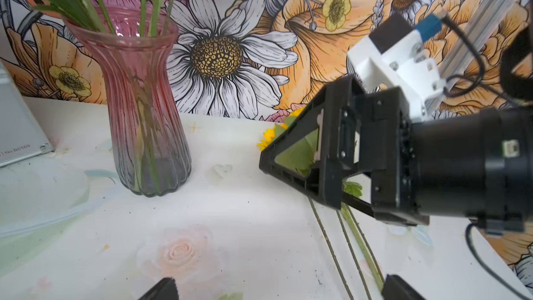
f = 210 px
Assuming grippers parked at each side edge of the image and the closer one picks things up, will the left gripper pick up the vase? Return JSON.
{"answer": "yes"}

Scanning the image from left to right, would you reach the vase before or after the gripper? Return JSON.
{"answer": "before"}

